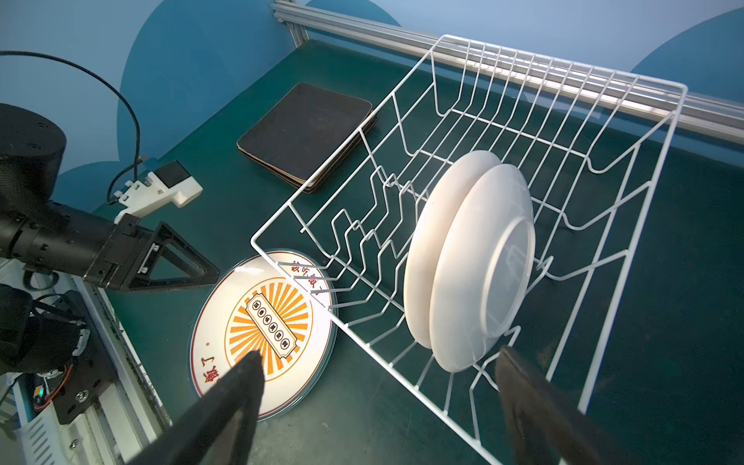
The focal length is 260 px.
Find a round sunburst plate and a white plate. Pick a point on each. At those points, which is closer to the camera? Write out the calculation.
Round sunburst plate: at (257, 314), depth ≈ 37.1 cm
White plate: at (455, 183), depth ≈ 21.9 cm
Compare the depths: 21.9 < 37.1
Closer: white plate
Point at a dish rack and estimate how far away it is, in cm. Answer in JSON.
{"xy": [536, 99], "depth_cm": 43.7}
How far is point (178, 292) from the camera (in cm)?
42.3
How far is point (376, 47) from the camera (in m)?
0.644
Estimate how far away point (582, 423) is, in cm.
6.1
